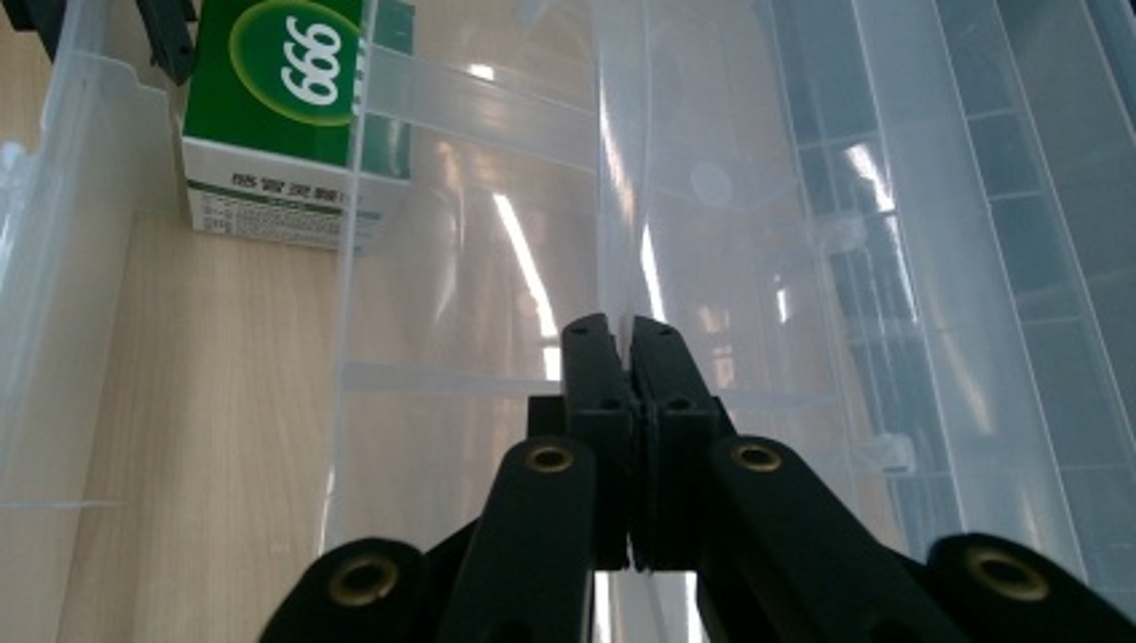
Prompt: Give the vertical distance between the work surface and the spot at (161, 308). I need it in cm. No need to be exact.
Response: 0 centimetres

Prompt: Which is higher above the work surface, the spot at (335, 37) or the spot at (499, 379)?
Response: The spot at (335, 37)

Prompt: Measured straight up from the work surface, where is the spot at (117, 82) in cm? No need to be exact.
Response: 9 centimetres

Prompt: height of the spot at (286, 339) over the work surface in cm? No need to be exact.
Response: 0 centimetres

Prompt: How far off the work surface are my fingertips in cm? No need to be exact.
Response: 19 centimetres

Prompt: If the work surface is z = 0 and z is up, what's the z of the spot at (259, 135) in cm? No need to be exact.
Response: 8 centimetres

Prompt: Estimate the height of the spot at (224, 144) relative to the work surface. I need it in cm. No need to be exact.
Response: 8 centimetres

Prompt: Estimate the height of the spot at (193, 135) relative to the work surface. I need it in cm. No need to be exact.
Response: 8 centimetres

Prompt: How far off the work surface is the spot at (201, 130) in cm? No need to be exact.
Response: 8 centimetres

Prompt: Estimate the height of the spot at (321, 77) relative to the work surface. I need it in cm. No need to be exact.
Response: 8 centimetres

